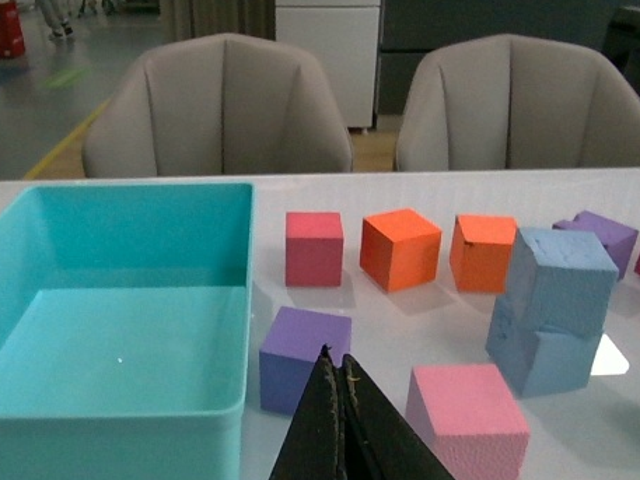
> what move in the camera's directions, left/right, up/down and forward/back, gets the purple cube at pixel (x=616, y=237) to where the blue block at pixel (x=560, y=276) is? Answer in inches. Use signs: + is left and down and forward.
5.3, 1.1, -6.0
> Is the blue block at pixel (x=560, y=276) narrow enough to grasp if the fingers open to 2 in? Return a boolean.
False
